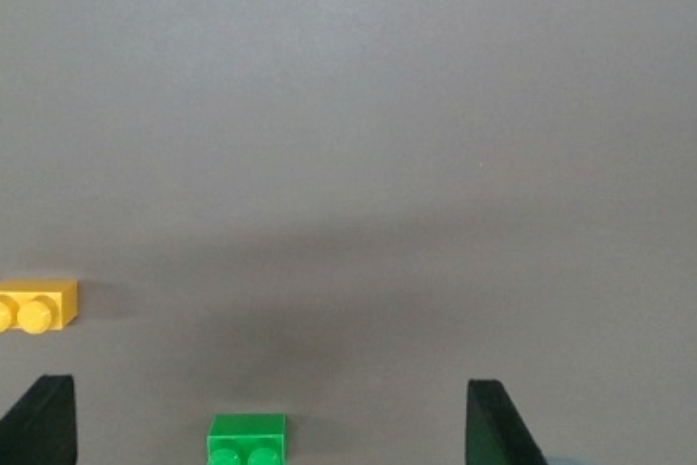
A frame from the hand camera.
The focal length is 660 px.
Input: Suppose the image is mirrored top-to-bottom; is the yellow block at (35, 306) then positioned higher in it than the green two-stud block at (245, 441)?
Output: no
Input: Would it be false to say the yellow block at (35, 306) is to the left of the green two-stud block at (245, 441) from the camera's view?
Output: no
Input: Of the two ends of the x-interval covering the green two-stud block at (245, 441) and the yellow block at (35, 306), which, right or left, is set by the green two-stud block at (245, 441)?
Output: right
Input: If the photo is trimmed a little at a time from the top, which of the green two-stud block at (245, 441) or the yellow block at (35, 306) gets cut off first?
Output: the yellow block
